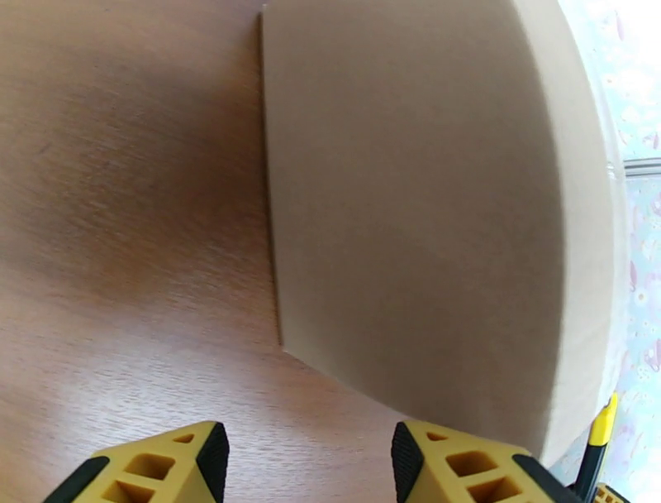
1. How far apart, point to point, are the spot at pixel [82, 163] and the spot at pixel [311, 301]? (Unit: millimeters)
144
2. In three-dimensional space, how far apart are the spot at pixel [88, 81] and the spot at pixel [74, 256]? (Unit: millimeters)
100
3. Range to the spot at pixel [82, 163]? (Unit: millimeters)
148
